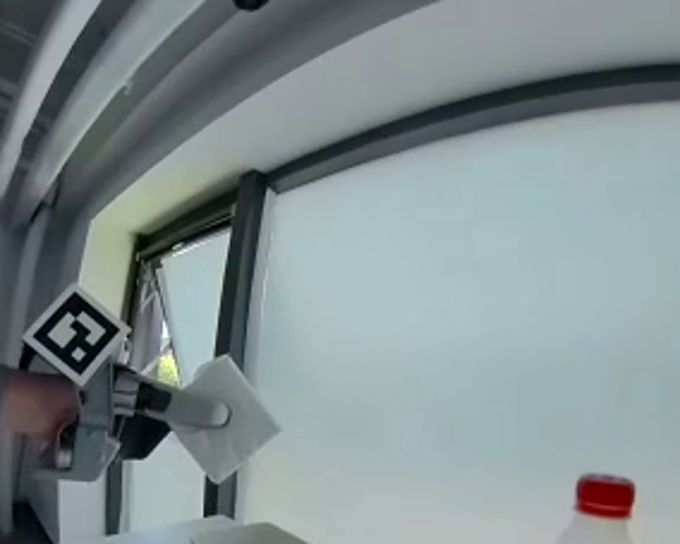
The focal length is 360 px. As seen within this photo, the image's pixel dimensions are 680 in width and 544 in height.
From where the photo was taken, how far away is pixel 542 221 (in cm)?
79.2

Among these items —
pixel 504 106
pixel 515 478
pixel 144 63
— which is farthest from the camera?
pixel 144 63

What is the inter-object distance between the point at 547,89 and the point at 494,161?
219 mm

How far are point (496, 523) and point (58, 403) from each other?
804mm

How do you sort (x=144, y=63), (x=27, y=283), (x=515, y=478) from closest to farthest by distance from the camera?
(x=515, y=478) → (x=144, y=63) → (x=27, y=283)

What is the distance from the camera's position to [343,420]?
88.8 cm

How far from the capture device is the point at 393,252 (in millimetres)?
974

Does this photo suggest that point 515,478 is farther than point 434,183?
No

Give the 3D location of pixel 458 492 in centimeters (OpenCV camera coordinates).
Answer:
(27.0, 47.2, 67.7)

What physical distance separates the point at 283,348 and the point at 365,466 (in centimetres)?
43.4

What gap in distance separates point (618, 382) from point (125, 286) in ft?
6.384

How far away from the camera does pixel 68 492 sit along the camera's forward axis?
3.781 feet

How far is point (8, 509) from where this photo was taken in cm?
129.6

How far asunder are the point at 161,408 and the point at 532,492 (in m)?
0.721

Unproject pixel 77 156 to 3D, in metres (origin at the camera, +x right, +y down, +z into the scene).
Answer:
(-1.259, -0.627, 1.580)

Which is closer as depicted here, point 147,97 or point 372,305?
point 372,305

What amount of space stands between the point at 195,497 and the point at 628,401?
4.311 feet

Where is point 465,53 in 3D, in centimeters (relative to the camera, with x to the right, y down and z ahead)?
(28.2, -50.9, 79.5)

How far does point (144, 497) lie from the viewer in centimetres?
123.2

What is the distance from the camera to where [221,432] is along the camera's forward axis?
33.4 cm

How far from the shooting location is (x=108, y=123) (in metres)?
1.380

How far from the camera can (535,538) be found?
56.0 centimetres

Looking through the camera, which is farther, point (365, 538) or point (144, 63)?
point (144, 63)
